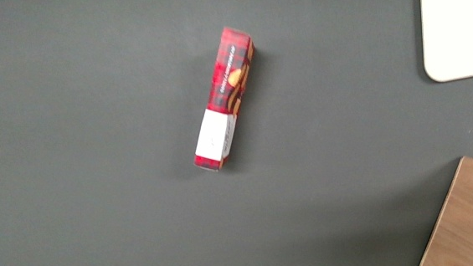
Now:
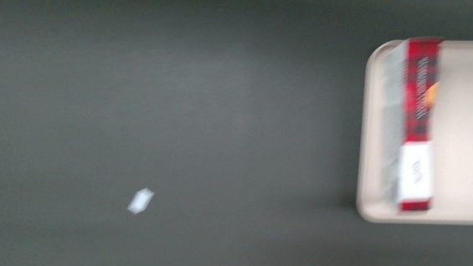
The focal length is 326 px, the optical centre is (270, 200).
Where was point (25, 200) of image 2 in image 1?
[129, 127]
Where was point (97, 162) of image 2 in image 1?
[188, 77]
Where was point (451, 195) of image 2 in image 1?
out of view
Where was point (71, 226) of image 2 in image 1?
[173, 143]
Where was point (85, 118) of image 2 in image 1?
[171, 37]
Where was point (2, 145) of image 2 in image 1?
[102, 80]
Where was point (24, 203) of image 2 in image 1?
[129, 130]
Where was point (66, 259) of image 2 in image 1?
[173, 175]
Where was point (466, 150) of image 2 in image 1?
out of view
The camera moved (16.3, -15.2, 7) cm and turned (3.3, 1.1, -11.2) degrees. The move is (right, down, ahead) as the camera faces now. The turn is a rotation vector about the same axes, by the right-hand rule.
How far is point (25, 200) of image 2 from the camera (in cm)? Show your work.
In image 1: (129, 127)
Lens distortion: small
With the camera's turn undone = (129, 127) rotated by (-3.3, -1.1, 11.2) degrees = (139, 120)
Shift in x = 139 - 25 = 114 px
Pixels from centre = 139 - 270 = -131 px
Depth = (focal length × move right - pixels from centre × move ahead) / shift = (326 × 16.3 - (-131) × 7) / 114 = (5313.8 - (-917)) / 114 = 6230.8 / 114 = 54.7 cm
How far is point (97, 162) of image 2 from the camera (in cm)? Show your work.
In image 1: (188, 77)
Lens distortion: small
With the camera's turn undone = (188, 77) rotated by (-3.3, -1.1, 11.2) degrees = (206, 84)
Shift in x = 206 - 97 = 109 px
Pixels from centre = 206 - 270 = -64 px
Depth = (focal length × move right - pixels from centre × move ahead) / shift = (326 × 16.3 - (-64) × 7) / 109 = (5313.8 - (-448)) / 109 = 5761.8 / 109 = 52.9 cm
